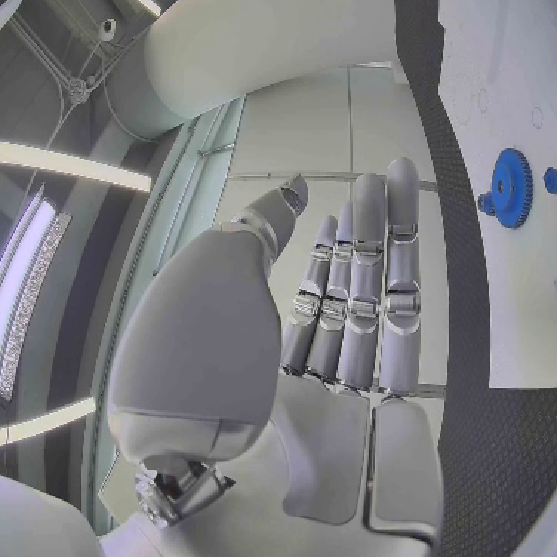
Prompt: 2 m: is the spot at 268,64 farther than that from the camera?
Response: No

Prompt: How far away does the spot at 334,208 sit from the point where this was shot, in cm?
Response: Around 106.1 cm

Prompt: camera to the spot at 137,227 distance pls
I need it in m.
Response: Around 1.358 m

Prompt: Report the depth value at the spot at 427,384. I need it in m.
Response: Around 0.741 m

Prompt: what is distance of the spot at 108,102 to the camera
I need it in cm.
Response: Around 110.9 cm

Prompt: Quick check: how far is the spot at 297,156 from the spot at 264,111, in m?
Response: Around 0.582 m

